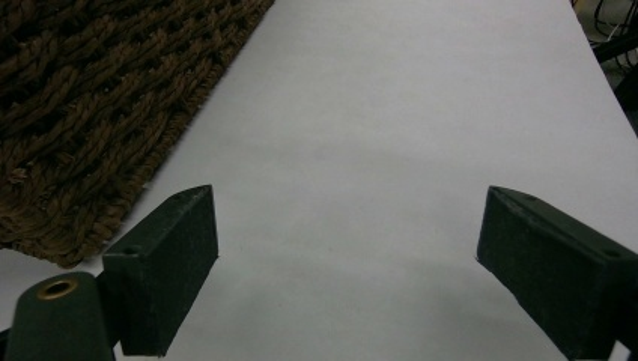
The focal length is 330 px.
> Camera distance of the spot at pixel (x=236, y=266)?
roughly 14.2 centimeters
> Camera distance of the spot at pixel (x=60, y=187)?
roughly 11.9 centimeters
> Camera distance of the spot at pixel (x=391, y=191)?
roughly 16.8 centimeters
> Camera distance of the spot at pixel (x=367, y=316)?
roughly 12.9 centimeters
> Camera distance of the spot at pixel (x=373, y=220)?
roughly 15.7 centimeters
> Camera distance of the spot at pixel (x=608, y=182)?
roughly 16.8 centimeters
